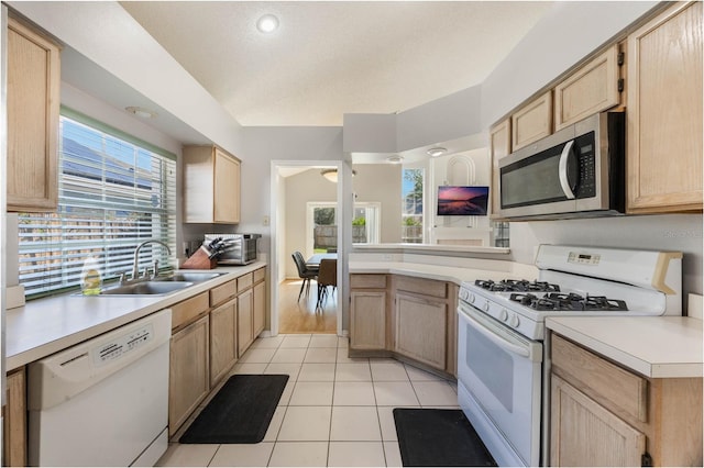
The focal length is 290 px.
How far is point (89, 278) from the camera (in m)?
1.60
